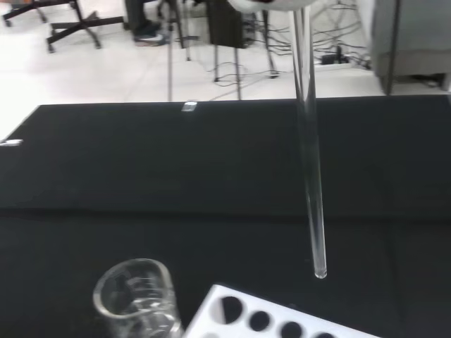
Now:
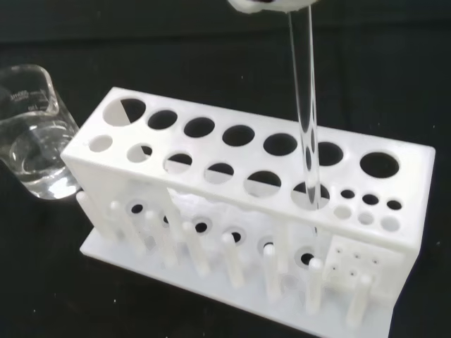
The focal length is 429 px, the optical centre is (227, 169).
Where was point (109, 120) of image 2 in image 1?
[214, 318]
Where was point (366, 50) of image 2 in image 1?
[410, 243]
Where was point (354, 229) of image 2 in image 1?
out of view
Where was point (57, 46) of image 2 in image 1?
[143, 216]
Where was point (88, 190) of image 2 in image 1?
out of view
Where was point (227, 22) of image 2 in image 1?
[287, 205]
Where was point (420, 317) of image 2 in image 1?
out of view
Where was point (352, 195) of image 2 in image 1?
out of view
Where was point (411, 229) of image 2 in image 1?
out of view
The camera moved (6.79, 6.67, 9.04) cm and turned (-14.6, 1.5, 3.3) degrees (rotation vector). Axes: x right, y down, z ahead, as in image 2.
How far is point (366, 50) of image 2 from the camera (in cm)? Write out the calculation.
Same point in image 1: (410, 243)
Lens distortion: small
With the camera's turn undone = (410, 243) rotated by (14.6, -1.5, -3.3) degrees = (396, 123)
Parallax in y = 123 - 50 = 73 px
Pixels from centre = 123 - 169 = -46 px
Depth = (focal length × move down - pixels from centre × move ahead) / parallax = (429 × 6.67 - (-46) × 9.04) / 73 = (2861.43 - (-415.84)) / 73 = 3277.27 / 73 = 44.9 cm
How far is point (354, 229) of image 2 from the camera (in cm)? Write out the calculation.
Same point in image 1: out of view, so can't triangulate
Depth ≈ 23.2 cm
